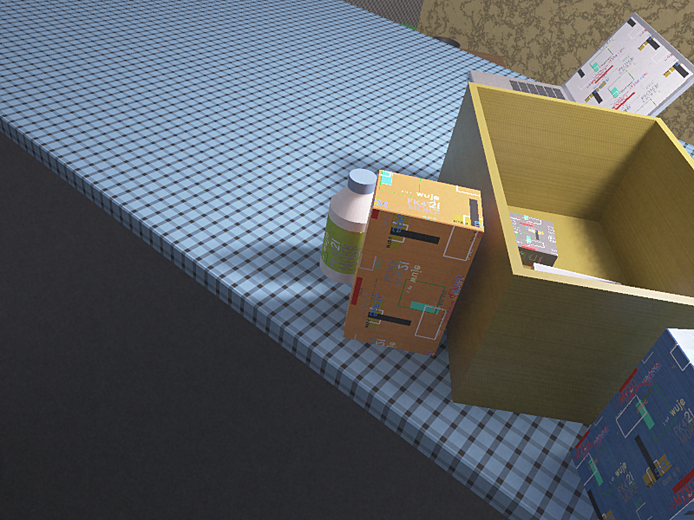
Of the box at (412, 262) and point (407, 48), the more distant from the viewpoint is point (407, 48).
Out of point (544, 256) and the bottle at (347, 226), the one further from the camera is point (544, 256).
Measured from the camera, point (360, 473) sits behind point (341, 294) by 866 mm.
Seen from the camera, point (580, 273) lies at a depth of 743 mm.
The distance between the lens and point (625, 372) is 508 mm.
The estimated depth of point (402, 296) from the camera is 547 mm.
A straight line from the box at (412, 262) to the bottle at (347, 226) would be 113 mm long.
